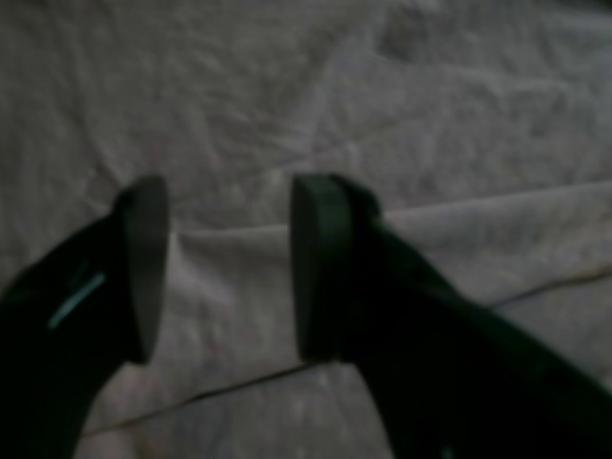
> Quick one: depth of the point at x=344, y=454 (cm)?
Somewhere near 17.9 cm.
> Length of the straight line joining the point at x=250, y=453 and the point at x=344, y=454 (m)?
Around 0.039 m.
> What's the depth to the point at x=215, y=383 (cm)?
17.0 cm.
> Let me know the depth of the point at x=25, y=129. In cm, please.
Somewhere near 16.7 cm.
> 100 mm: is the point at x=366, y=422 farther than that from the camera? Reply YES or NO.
YES.
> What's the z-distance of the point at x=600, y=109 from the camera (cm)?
Estimated at 23.6 cm.
